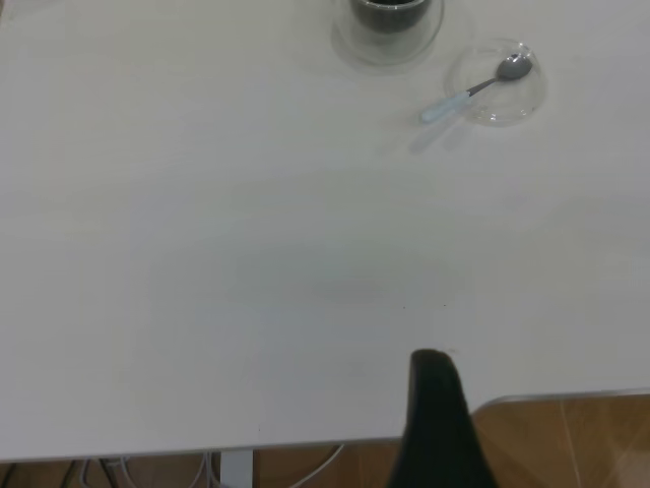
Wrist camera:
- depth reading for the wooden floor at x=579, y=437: 127.2 cm
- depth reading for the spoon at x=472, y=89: 57.1 cm
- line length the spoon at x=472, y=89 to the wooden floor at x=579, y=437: 95.2 cm
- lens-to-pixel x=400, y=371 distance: 11.5 cm
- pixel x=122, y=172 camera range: 54.4 cm
